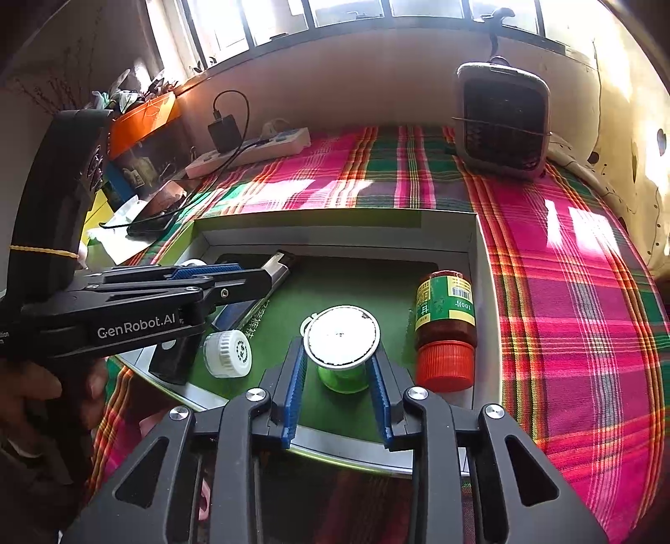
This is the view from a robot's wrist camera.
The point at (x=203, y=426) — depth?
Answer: The camera is 2.5 inches from the point at (x=203, y=426).
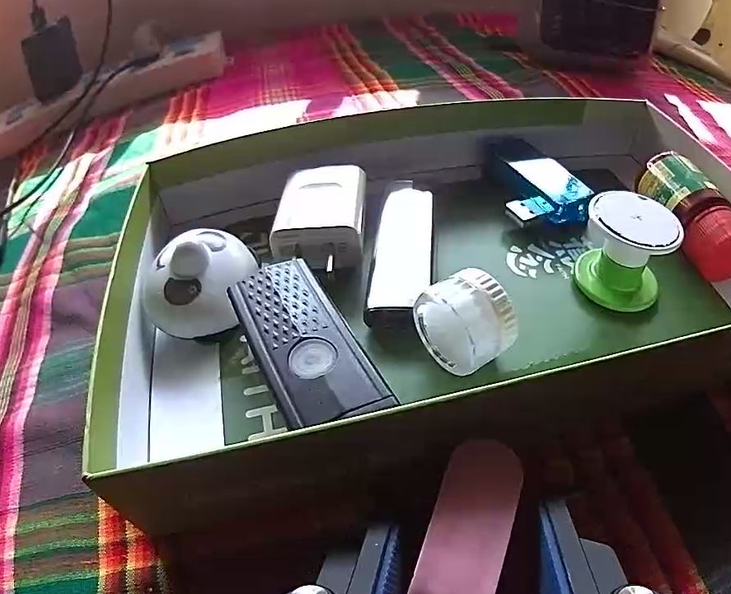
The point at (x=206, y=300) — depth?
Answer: The camera is 6.4 inches from the point at (x=206, y=300).
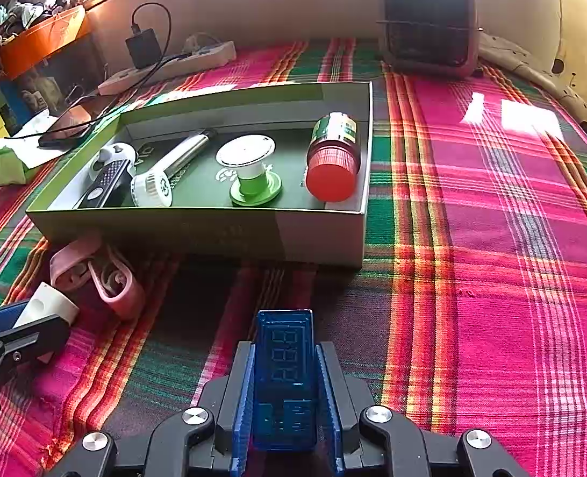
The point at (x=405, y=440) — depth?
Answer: The camera is 2.5 inches from the point at (x=405, y=440).
